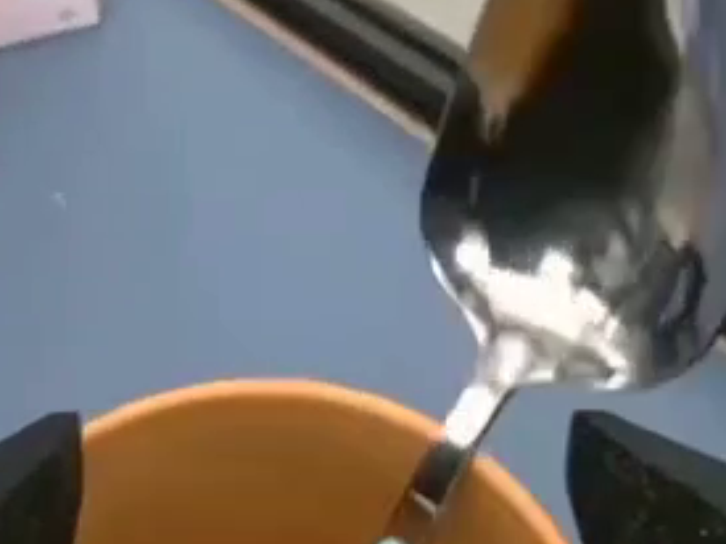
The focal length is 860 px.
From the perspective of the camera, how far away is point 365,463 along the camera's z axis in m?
0.11

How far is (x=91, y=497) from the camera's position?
0.10 m

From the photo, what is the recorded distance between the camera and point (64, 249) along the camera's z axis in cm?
25.5

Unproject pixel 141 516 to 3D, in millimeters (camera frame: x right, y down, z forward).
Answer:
(-30, 33, 112)

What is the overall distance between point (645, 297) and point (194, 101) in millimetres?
237

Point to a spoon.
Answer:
[592, 162]

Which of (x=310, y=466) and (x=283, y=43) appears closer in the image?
(x=310, y=466)

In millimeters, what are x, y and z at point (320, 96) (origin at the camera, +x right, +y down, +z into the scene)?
(-15, -60, 294)

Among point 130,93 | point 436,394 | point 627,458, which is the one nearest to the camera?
point 627,458

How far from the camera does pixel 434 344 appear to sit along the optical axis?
23.1 cm

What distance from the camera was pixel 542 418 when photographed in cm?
21.6

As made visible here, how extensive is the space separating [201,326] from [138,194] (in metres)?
0.06

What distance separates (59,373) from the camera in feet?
0.75

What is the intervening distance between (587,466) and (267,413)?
0.04 meters

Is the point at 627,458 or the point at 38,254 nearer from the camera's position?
the point at 627,458

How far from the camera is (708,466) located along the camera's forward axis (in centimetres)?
9.3

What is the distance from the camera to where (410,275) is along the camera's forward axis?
24.6 centimetres

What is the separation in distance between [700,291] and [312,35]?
24.7 cm
